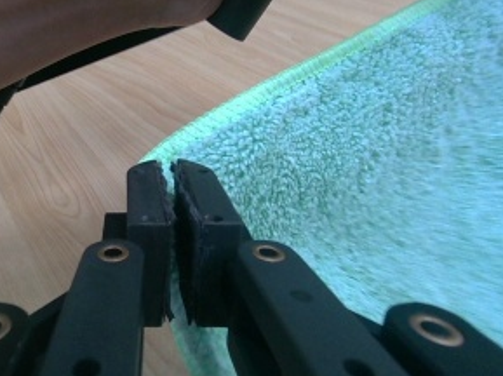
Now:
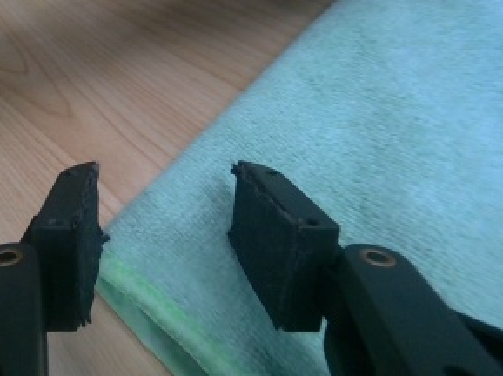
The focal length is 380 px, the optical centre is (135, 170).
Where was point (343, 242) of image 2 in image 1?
on the gripper
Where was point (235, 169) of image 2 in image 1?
on the gripper
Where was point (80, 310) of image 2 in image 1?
on the gripper
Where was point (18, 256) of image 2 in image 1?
on the gripper
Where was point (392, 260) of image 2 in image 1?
on the gripper
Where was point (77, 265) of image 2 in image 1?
on the gripper
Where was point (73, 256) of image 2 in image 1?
on the gripper
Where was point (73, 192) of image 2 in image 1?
on the gripper
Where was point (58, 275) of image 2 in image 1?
on the gripper
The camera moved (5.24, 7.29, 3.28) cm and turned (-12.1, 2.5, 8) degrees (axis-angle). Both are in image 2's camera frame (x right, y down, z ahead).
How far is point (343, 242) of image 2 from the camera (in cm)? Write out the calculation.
In image 1: it moves with the camera, so can't triangulate
Depth by eye ≈ 9.2 cm
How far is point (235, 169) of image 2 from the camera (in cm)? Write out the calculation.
In image 1: it moves with the camera, so can't triangulate
Depth by eye ≈ 9.9 cm
